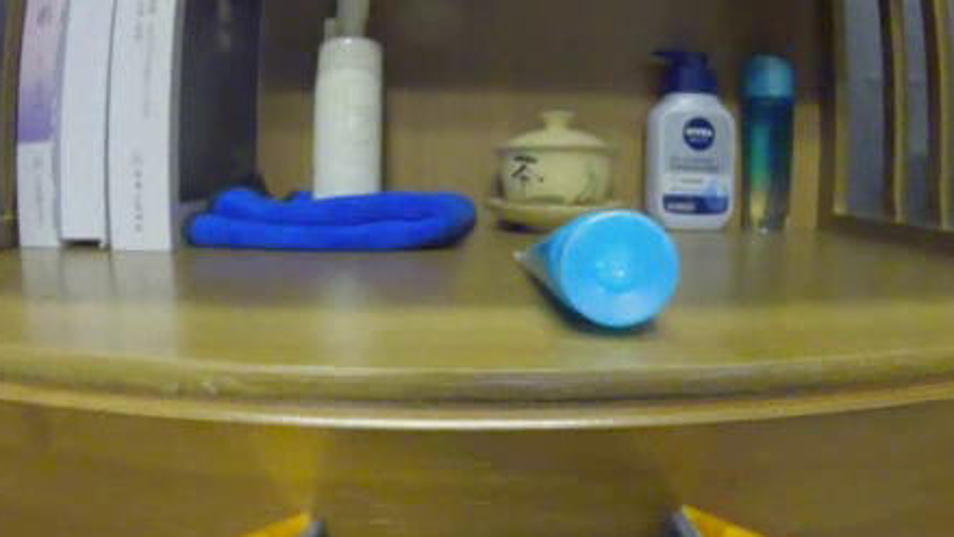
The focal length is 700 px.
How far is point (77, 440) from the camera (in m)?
0.131
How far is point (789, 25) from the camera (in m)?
0.480
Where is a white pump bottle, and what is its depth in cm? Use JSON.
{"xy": [353, 66], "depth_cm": 42.5}
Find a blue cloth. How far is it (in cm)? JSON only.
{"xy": [353, 218], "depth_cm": 34.3}
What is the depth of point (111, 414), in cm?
13.1
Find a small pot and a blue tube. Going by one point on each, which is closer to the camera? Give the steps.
Small pot: at (555, 159), depth ≈ 40.6 cm
Blue tube: at (605, 261), depth ≈ 17.3 cm
Compare the depths: 17.3 < 40.6
Answer: blue tube
